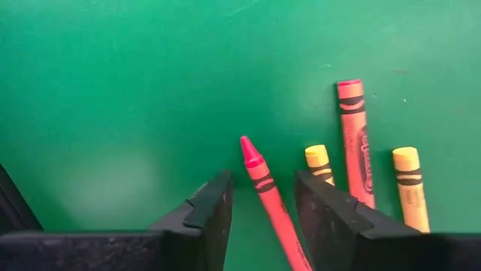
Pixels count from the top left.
If a tool sits on the left side of the yellow crayon at (x=404, y=154) in the camera's view and pushes it sideways, will the yellow crayon at (x=404, y=154) move away from the gripper? yes
Which way, right or left, should you tell someone standing in front of the camera and facing it to turn so the yellow crayon at (x=404, y=154) is straight ahead? left
If the items were numbered upward starting from the bottom of the picture, which of the yellow crayon at (x=404, y=154) or the red crayon at (x=349, y=87) gets the larger number? the red crayon
